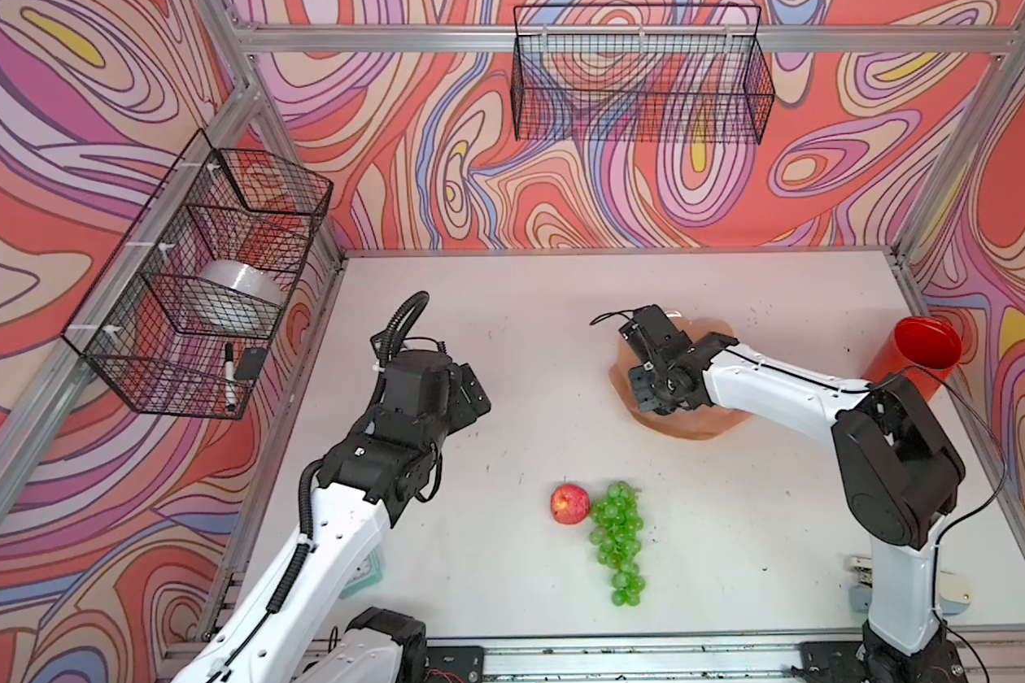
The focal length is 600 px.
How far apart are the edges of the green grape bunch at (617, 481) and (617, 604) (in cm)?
15.9
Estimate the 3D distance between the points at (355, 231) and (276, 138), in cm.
24.7
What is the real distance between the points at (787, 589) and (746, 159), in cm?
73.7
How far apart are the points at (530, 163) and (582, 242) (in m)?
0.219
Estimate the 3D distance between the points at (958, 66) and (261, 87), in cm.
113.9
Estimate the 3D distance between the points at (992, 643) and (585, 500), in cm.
57.1
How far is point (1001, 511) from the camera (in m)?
0.898
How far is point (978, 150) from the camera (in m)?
1.055
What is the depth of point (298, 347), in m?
1.126
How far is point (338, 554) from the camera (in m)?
0.478
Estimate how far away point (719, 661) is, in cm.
77.6
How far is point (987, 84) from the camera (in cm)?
98.7
